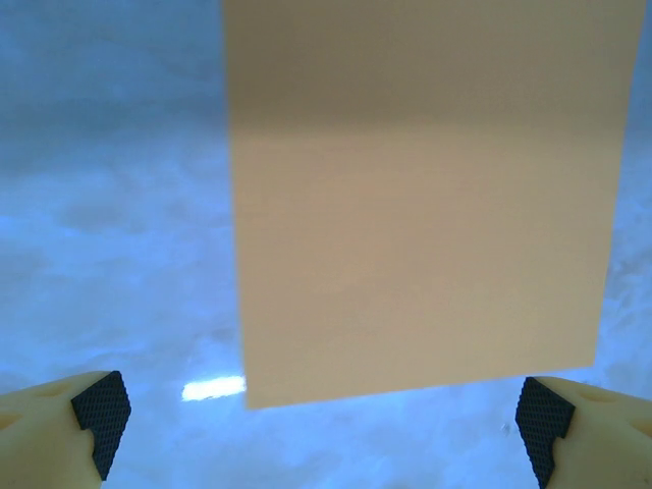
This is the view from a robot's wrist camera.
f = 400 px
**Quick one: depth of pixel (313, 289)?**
About 0.190 metres.

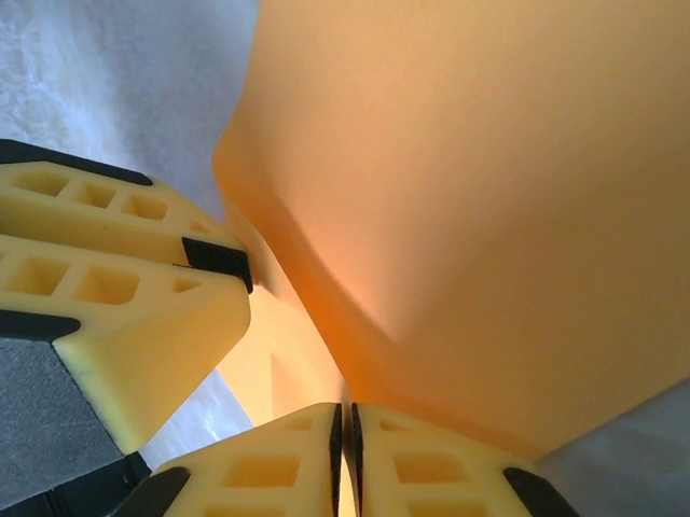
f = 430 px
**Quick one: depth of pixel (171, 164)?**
About 0.146 metres.

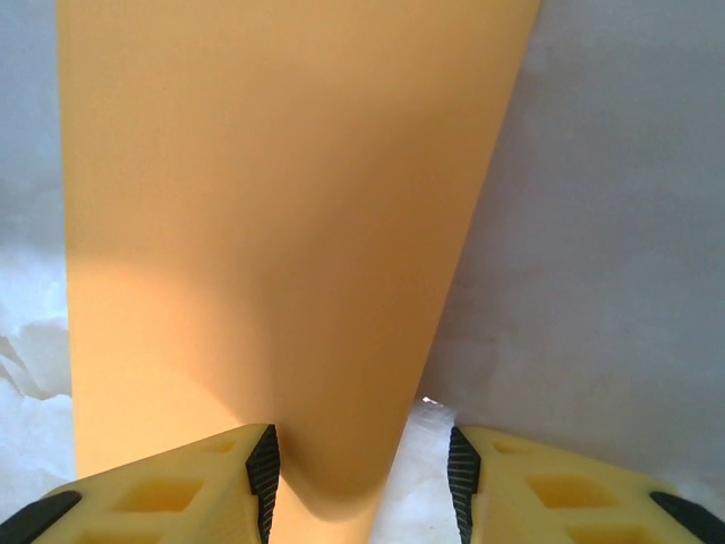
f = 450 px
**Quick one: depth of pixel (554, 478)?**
About 0.070 metres.

